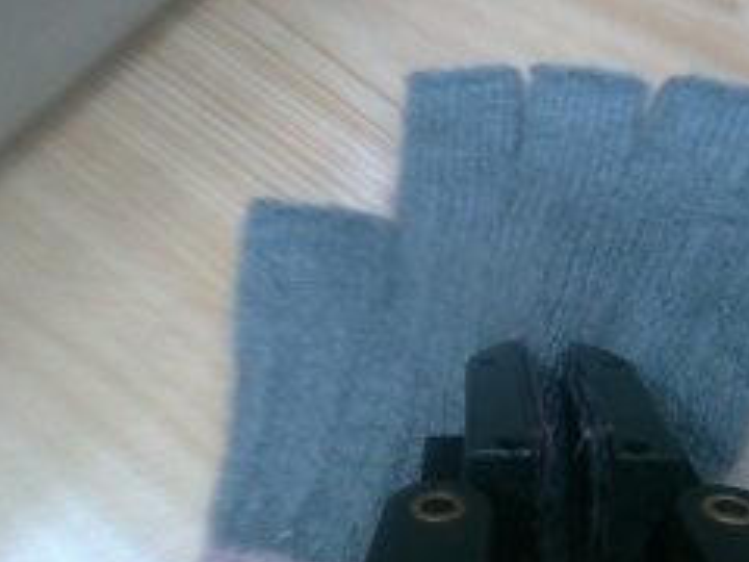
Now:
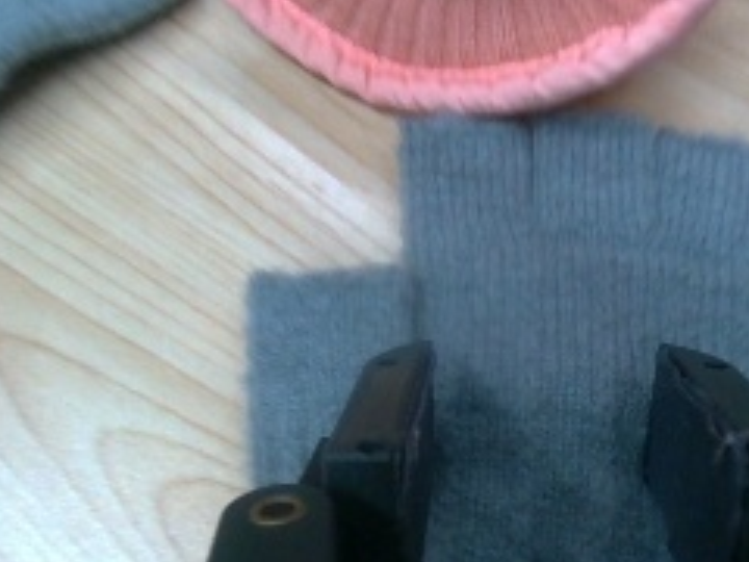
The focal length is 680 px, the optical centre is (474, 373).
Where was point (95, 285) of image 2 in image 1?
out of view
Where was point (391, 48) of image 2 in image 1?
out of view
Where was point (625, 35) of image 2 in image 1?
out of view
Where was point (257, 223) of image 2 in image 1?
out of view
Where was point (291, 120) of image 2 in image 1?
out of view
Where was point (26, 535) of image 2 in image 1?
out of view
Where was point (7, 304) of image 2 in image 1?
out of view
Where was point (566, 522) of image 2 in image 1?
moved
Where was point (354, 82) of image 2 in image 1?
out of view
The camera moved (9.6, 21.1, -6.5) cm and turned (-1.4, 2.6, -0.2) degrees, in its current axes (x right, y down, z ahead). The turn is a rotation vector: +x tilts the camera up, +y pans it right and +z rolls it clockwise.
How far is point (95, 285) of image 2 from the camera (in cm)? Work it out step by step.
Match in image 1: out of view, so can't triangulate
Depth: about 12.9 cm
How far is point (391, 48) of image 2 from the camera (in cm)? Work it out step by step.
Match in image 1: out of view, so can't triangulate
Depth: about 12.9 cm
